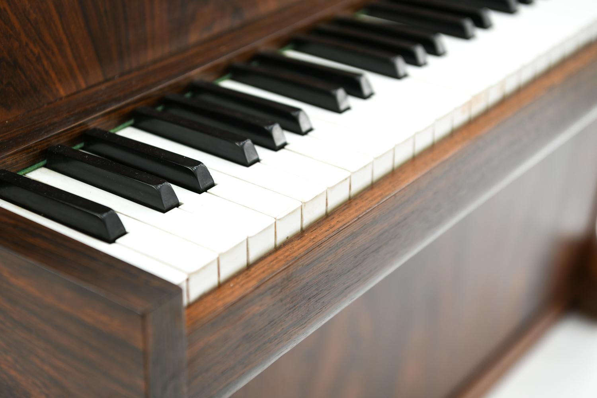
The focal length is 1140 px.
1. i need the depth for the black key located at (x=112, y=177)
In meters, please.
0.670
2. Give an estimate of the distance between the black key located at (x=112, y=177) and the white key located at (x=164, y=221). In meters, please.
0.053
